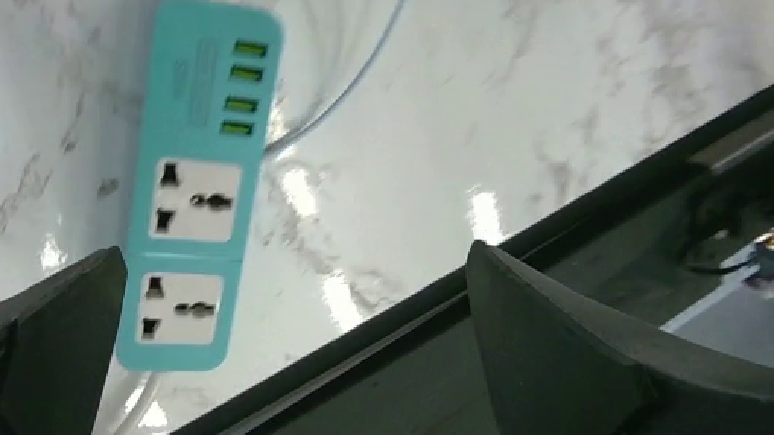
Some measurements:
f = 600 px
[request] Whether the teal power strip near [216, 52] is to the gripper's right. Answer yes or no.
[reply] No
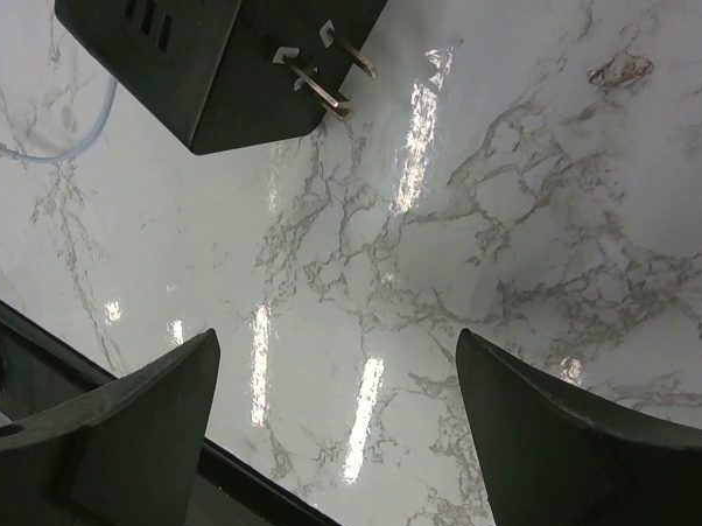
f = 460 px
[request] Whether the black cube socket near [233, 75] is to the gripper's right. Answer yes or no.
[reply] No
